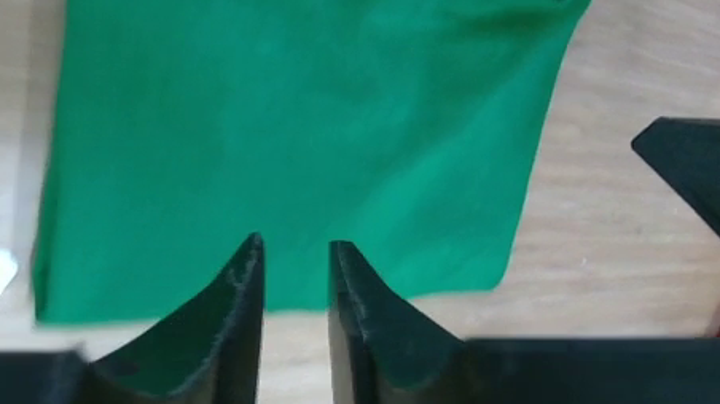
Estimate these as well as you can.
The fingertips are 0.094m off the table.
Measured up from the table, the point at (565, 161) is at 0.000m.
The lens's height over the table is 0.211m.
